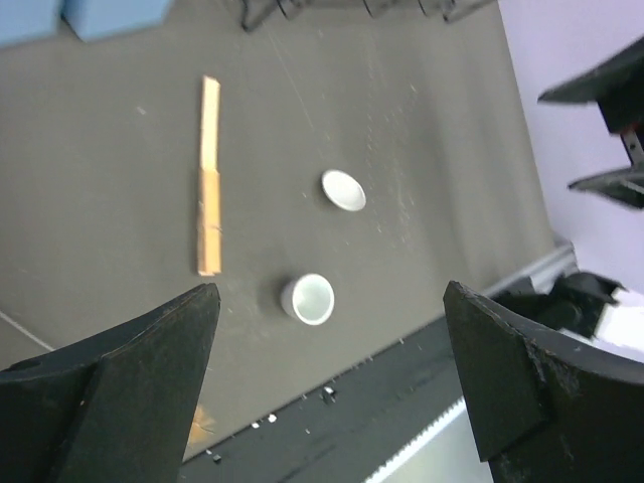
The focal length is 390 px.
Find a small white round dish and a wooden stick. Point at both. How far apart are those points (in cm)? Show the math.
Small white round dish: at (343, 190), depth ≈ 43.4 cm
Wooden stick: at (208, 249), depth ≈ 32.6 cm
Difference across the image ≈ 13.2 cm
Depth difference = 43.4 − 32.6 = 10.8 cm
Total distance = √(difference across the image² + depth difference²) = √(13.2² + 10.8²) = 17.1 cm
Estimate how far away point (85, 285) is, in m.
0.284
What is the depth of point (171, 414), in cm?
10.8
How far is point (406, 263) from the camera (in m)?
0.495
